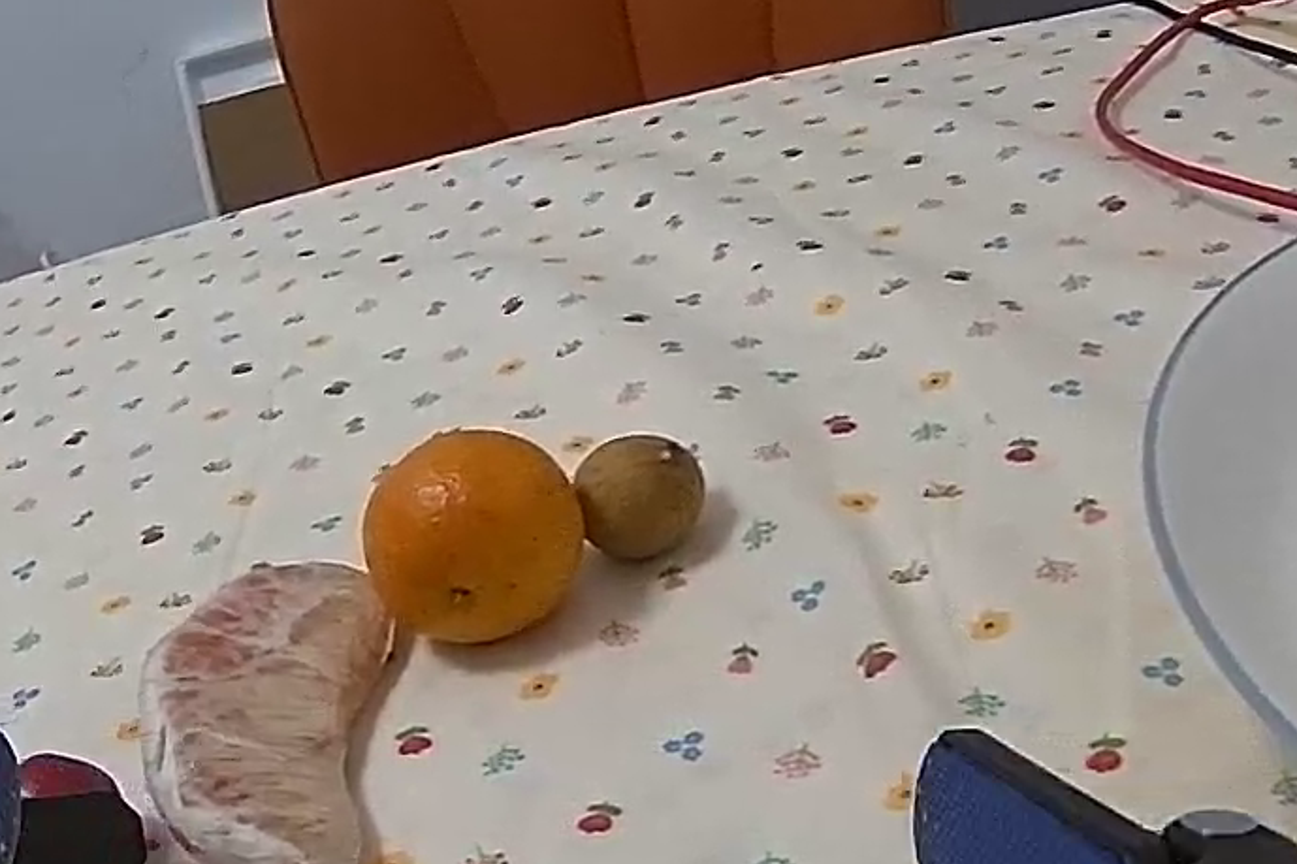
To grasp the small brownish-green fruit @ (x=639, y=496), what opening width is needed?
About 0.026 m across.
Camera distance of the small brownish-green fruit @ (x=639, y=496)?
0.283 m from the camera.
